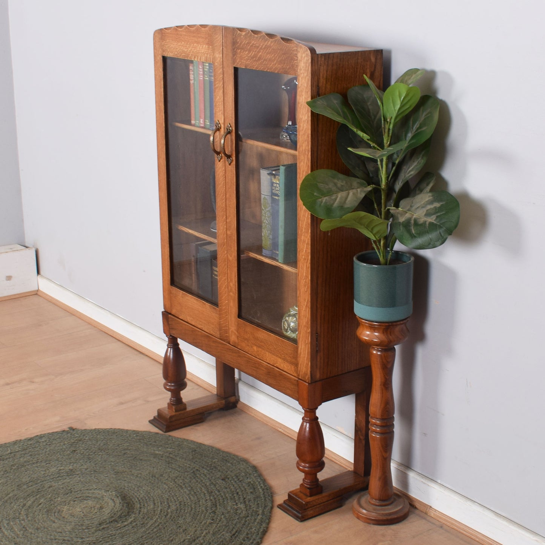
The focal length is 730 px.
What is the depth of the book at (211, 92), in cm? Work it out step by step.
Opposite edges: (210, 62), (212, 129)
Physical span ≈ 19.1 cm
Apparent span = sqrt((212 - 210)^2 + (129 - 62)^2) = 67 px
Depth = focal length * physical span / apparent span = 730 * 19.1 / 67 = 208.1 cm
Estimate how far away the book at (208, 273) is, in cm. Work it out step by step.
Opposite edges: (206, 242), (206, 300)
Physical span ≈ 18.1 cm
Apparent span = 300 - 242 = 58 px
Depth = focal length * physical span / apparent span = 730 * 18.1 / 58 = 227.8 cm
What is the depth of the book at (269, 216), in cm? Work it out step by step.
Opposite edges: (270, 166), (268, 256)
Physical span ≈ 24.5 cm
Apparent span = sqrt((270 - 268)^2 + (256 - 166)^2) = 90 px
Depth = focal length * physical span / apparent span = 730 * 24.5 / 90 = 198.7 cm
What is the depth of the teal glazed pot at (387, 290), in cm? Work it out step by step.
Opposite edges: (374, 250), (374, 322)
Physical span ≈ 17.8 cm
Apparent span = 322 - 250 = 72 px
Depth = focal length * physical span / apparent span = 730 * 17.8 / 72 = 180.5 cm
